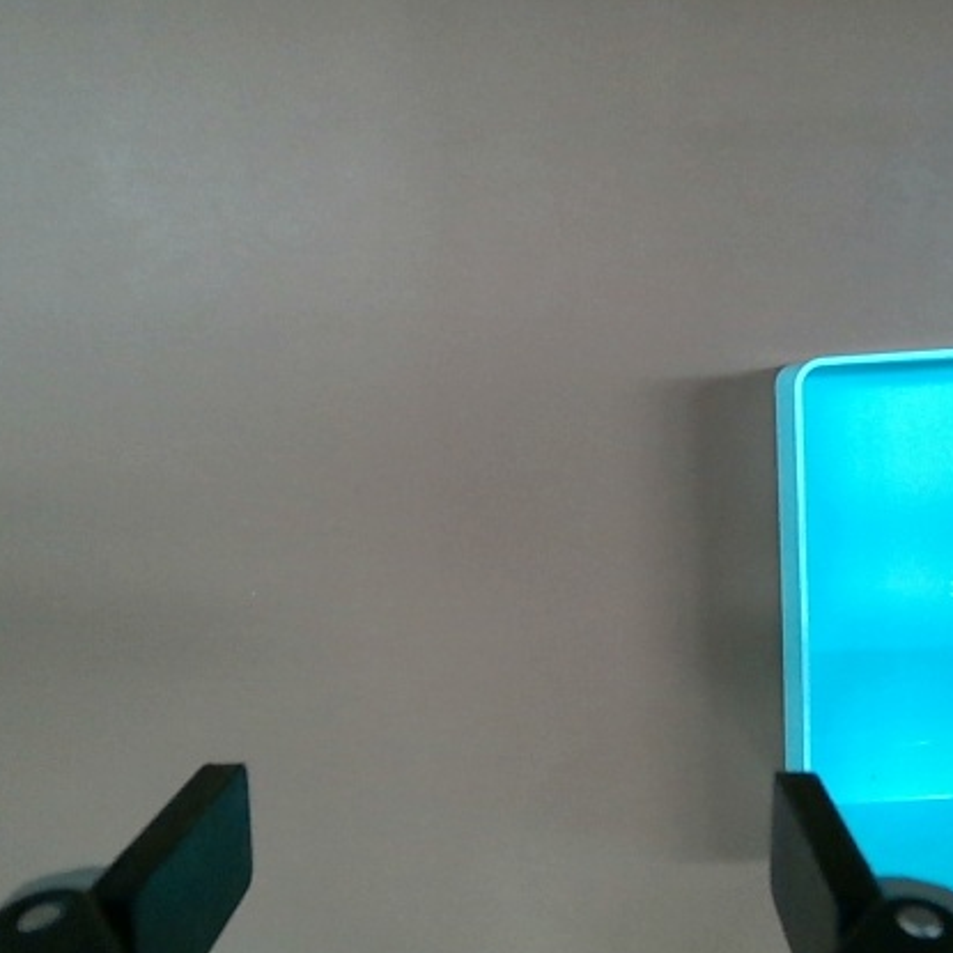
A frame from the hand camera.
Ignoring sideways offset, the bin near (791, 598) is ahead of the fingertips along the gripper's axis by 350 millimeters.
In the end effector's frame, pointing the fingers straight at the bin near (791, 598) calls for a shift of 139 millimeters to the right and 60 millimeters down.
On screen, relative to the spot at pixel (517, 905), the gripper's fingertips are higher.
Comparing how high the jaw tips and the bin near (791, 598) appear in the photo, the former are lower.
